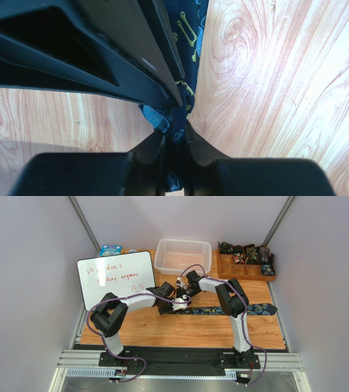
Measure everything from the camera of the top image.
Depth estimate for the spot at pixel 245,94, please.
Options: 136 mm | 216 mm
Answer:
136 mm
Depth estimate for the black teal-and-yellow paisley fabric necktie @ 190,40, please.
Options: 236 mm | 112 mm
Answer:
112 mm
Depth estimate for the spot at pixel 226,136, please.
Options: 596 mm | 156 mm | 305 mm | 80 mm
Answer:
156 mm
